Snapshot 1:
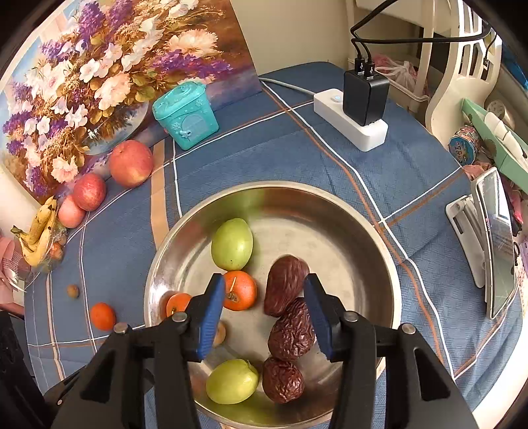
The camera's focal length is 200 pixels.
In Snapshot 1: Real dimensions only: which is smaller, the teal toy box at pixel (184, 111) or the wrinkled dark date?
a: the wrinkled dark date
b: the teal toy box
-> a
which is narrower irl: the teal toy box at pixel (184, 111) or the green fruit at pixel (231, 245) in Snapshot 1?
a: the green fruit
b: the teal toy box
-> a
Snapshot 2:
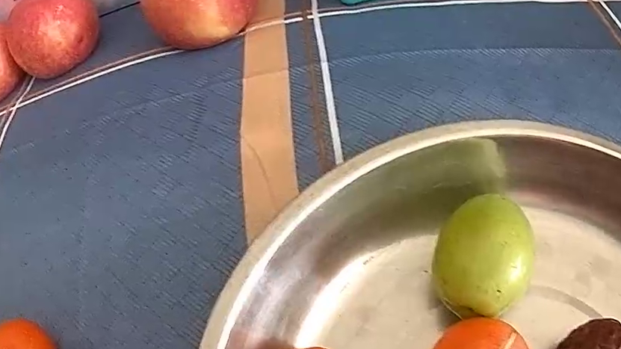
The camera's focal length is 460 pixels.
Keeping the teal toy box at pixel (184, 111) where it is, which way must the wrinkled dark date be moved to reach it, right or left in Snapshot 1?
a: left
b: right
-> a
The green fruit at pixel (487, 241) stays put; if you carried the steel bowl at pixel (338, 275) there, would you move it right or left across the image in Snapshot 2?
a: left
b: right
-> b
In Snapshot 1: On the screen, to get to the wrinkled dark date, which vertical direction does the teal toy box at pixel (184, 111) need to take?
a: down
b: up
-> a
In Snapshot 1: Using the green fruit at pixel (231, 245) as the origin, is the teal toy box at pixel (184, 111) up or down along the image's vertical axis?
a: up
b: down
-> a
